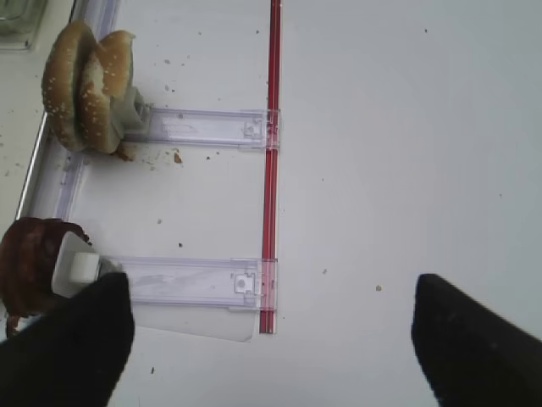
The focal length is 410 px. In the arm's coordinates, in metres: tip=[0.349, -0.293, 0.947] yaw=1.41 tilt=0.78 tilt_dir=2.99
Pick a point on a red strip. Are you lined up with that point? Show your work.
Red strip: at (272, 156)
Going straight down, the gripper lands at: (272, 342)
Offset right in the picture: about -0.001 m
Offset up in the picture: about 0.153 m
Picture right, in the arm's axes = (cos(yaw), sin(yaw)) = (cos(1.41), sin(1.41)) = (0.160, 0.987)
Picture up, in the arm's axes = (-sin(yaw), cos(yaw)) = (-0.987, 0.160)
Move = offset right * picture right + offset up * picture up = -0.001 * (0.160, 0.987) + 0.153 * (-0.987, 0.160) = (-0.151, 0.023) m
Target = tip + move = (0.349, -0.293) + (-0.151, 0.023) = (0.198, -0.270) m
Distance to move = sqrt((-0.151)^2 + 0.023^2) = 0.153 m
Lined up (within 0.02 m)? 0.153 >= 0.02, so no
